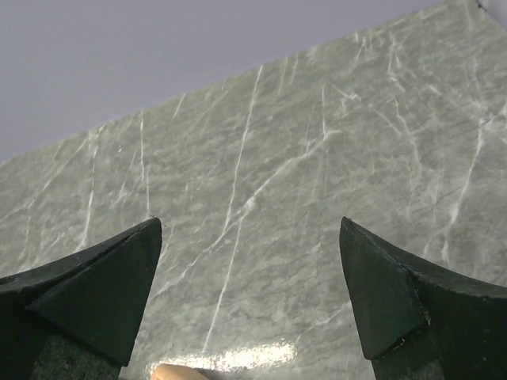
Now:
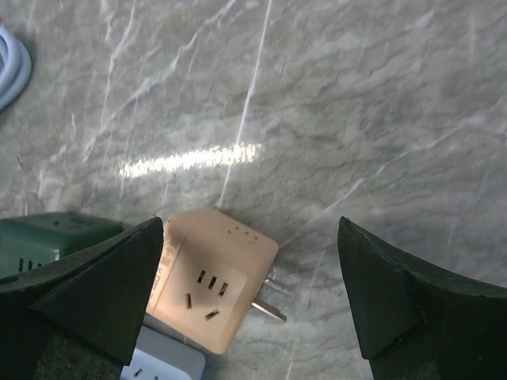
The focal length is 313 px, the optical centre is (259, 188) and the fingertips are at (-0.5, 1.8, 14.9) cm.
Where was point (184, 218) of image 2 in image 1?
[174, 368]
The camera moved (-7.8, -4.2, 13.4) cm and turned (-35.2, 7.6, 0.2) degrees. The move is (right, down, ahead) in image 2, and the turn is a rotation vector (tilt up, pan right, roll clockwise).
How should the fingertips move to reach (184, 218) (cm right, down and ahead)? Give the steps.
In image 1: (174, 368)
Lens distortion: small
Without the rotation = (174, 368) rotated by (35.2, -7.6, -0.2) degrees = (142, 162)
Shift in y = 162 - 218 = -56 px
Pixels from centre = 162 - 188 = -26 px
Depth = (focal length * move down - pixels from centre * move ahead) / shift = (313 * (-4.2) - (-26) * 13.4) / (-56) = (-1314.6 - (-348.4)) / (-56) = -966.2 / (-56) = 17.3 cm
Right of the camera = (x - centre x) * depth / focal length = (184 - 259) * 17.3 / 313 = -4.1 cm
Down from the camera = (y - centre y) * depth / focal length = (218 - 188) * 17.3 / 313 = 1.7 cm
Offset = (right, down, depth) - fingertips = (-4.1, 1.7, 17.3) - (-0.5, 1.8, 14.9) = (-3.6, -0.1, 2.4) cm
Between the fingers? no
